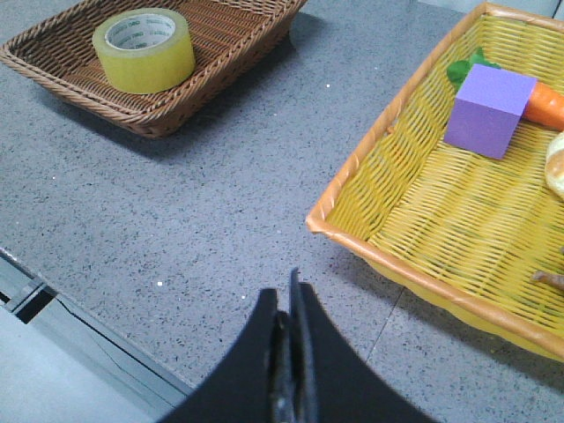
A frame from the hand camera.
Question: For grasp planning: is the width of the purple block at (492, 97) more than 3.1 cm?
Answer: Yes

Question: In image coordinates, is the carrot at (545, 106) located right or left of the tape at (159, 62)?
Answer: Right

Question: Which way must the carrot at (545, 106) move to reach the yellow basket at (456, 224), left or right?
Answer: Left

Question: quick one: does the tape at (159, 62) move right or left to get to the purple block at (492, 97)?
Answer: Right

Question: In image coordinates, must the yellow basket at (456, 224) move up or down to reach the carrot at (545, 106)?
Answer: Up

